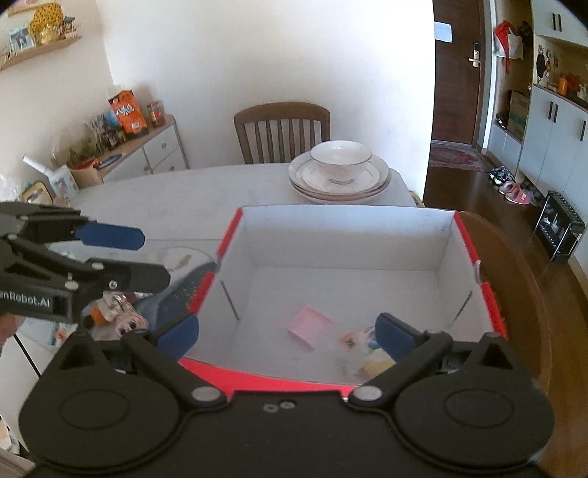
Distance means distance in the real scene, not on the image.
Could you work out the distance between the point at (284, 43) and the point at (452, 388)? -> 1.281 m.
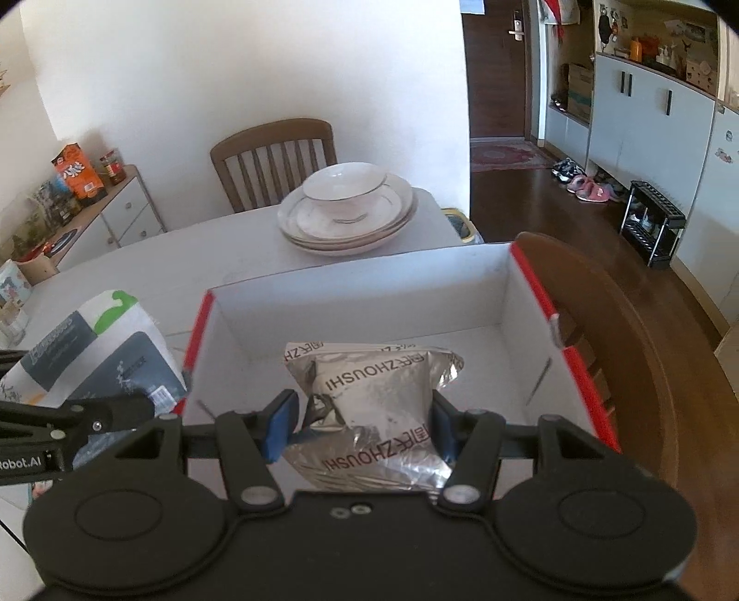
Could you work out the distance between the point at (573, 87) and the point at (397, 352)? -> 2.715 m.
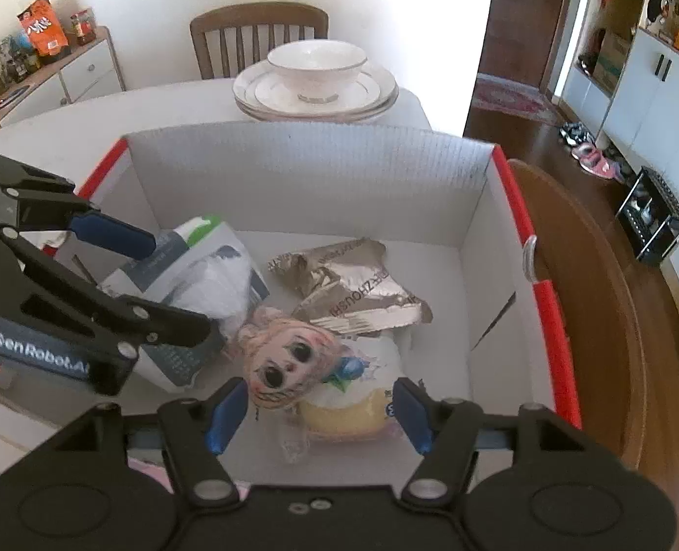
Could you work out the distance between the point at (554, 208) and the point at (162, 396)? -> 0.397 m.
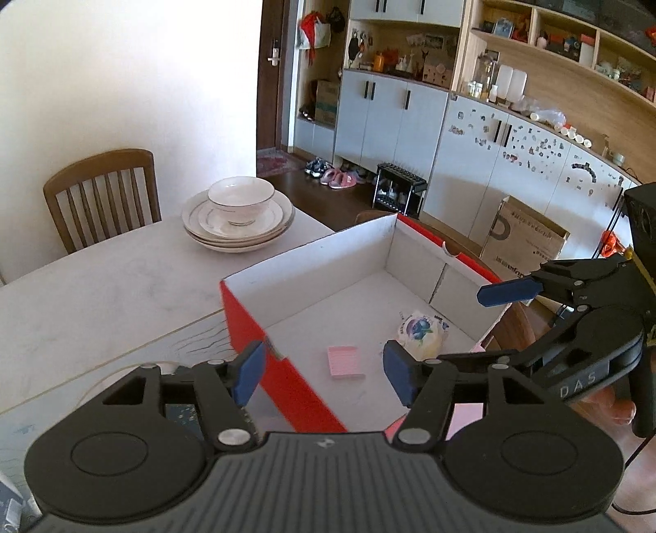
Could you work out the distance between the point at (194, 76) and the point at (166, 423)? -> 1.247 m.
